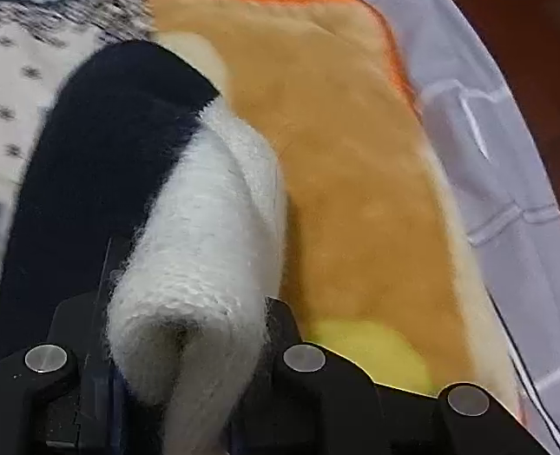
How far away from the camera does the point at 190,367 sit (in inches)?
3.15

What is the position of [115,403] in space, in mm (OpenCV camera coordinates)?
(-24, 28, 78)

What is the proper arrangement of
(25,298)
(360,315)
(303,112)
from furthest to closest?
1. (303,112)
2. (360,315)
3. (25,298)

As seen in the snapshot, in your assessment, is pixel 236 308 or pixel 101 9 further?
pixel 101 9

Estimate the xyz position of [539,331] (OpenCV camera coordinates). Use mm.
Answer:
(123, 52, 228)

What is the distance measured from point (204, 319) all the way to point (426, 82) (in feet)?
0.81

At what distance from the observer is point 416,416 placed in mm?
83

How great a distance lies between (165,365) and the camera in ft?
0.27

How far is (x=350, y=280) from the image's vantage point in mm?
209

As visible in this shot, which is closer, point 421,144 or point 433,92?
point 421,144

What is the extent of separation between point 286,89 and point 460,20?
0.15 meters

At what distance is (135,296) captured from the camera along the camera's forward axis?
0.08 meters

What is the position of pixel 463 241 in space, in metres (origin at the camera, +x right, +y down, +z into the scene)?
(0.076, 0.008, 0.215)

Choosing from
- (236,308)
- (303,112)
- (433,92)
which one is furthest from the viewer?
(433,92)

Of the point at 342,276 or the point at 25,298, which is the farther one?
the point at 342,276

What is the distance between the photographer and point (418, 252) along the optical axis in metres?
0.21

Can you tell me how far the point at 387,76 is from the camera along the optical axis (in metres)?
0.28

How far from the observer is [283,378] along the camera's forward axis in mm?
85

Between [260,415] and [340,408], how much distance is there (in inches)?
0.50

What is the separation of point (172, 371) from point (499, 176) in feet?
0.78

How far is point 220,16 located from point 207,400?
215 millimetres

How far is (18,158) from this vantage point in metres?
0.21

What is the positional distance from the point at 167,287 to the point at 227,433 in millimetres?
28
